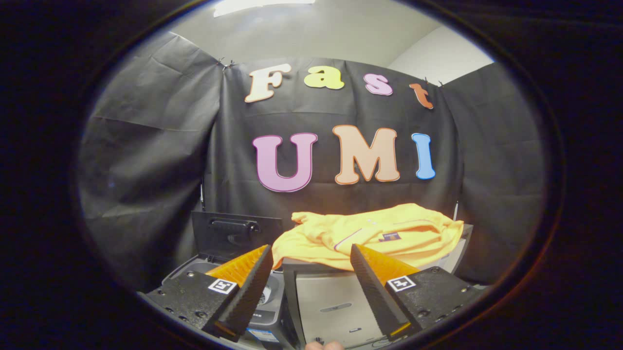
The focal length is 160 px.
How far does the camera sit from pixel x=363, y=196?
689 millimeters
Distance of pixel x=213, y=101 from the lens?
611 millimeters
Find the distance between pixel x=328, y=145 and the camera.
687 millimeters
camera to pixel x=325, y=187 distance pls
693 millimeters
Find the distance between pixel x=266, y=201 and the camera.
699 millimeters
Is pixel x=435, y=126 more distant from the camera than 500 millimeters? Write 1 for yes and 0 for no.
1
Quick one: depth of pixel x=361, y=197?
689 millimeters
